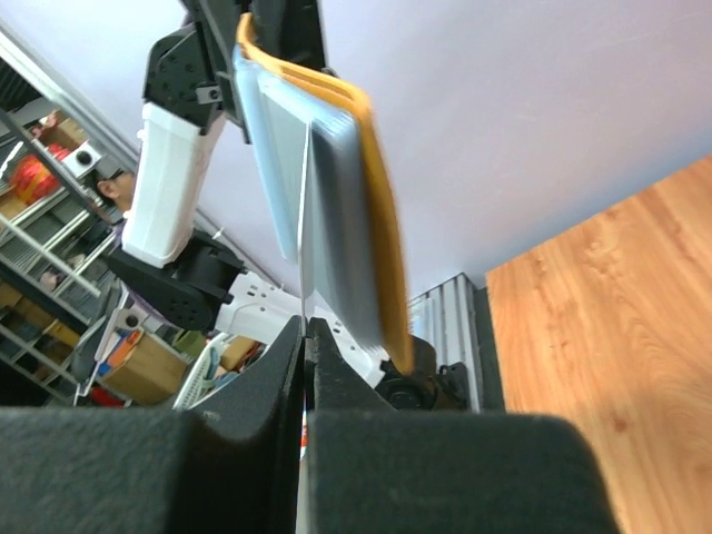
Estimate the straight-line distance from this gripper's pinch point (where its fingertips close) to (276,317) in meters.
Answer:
0.387

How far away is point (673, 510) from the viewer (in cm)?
40.4

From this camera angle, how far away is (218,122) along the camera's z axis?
408 mm

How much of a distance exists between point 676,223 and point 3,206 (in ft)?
15.289

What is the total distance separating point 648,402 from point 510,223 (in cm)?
36.7

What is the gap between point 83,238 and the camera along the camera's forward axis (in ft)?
13.889

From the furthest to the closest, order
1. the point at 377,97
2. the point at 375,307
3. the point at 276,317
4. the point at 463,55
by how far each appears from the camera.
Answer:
the point at 377,97, the point at 463,55, the point at 276,317, the point at 375,307

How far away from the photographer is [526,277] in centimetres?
73.3

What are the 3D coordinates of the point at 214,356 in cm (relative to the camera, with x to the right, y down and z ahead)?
(-33.9, 21.3, 112.5)

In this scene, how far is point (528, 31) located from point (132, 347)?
4.066 metres

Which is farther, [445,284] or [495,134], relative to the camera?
[445,284]

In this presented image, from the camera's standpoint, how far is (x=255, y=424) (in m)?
0.068

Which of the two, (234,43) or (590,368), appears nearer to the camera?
(234,43)

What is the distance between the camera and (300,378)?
0.317 feet

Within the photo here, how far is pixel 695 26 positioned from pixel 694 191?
20.2 centimetres

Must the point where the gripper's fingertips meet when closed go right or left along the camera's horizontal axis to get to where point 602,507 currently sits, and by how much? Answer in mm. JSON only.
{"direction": "right", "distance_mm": 30}

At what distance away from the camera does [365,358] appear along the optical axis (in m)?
0.536

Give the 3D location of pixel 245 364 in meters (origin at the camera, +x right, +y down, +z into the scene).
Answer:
(-0.251, 0.220, 1.071)

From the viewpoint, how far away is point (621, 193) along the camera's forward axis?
0.731 meters

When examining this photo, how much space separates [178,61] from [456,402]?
19.43 inches

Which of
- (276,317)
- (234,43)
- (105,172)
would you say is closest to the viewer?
(234,43)

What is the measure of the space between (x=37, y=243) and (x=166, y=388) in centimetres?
163.0

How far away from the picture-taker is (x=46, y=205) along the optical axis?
4.017 meters

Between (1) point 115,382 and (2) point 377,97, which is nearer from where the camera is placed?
(2) point 377,97

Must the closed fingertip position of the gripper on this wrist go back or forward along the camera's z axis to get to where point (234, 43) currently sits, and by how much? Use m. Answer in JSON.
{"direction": "forward", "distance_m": 0.091}

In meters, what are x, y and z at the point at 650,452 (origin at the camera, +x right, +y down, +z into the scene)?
(0.266, 0.168, 0.446)

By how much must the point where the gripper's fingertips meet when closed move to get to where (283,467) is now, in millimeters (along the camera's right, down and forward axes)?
(7, 1, -101)
